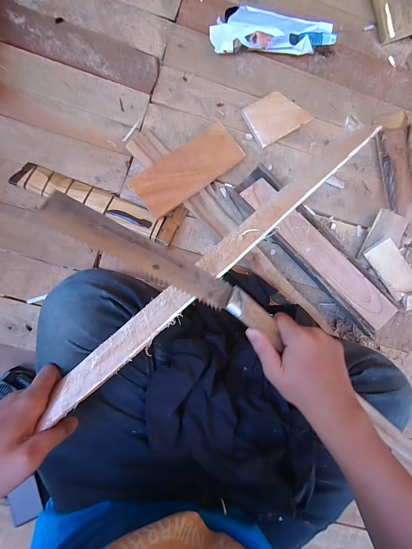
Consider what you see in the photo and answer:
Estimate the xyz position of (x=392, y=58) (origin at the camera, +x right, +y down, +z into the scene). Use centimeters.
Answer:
(45.4, -52.7, 60.9)

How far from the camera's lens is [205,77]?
56.2cm

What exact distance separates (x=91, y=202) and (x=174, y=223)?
0.17m

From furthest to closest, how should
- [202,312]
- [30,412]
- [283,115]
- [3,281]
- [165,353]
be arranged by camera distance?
[283,115], [3,281], [202,312], [165,353], [30,412]

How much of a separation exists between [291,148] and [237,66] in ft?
0.72

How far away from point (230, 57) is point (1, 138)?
1.709 ft

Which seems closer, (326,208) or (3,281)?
(3,281)

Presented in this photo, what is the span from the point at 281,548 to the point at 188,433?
0.23m

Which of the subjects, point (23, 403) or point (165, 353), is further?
point (165, 353)

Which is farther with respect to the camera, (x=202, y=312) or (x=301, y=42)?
(x=301, y=42)

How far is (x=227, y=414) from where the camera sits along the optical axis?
0.32 m

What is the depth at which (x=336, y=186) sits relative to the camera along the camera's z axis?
57.3 cm

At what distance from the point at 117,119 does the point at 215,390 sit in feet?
1.85

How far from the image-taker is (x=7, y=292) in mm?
503

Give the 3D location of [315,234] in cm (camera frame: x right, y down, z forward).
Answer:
(21.9, -7.9, 49.8)

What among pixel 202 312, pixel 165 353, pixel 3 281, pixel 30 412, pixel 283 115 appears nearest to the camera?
pixel 30 412

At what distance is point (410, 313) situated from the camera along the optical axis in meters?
0.57

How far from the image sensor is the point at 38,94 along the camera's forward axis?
515 millimetres

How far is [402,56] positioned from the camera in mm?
613

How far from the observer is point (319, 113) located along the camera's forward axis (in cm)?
58.6

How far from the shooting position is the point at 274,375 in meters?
0.26

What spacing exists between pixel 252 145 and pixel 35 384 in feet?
1.90

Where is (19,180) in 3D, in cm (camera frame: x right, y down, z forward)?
(-37.2, -18.8, 49.9)
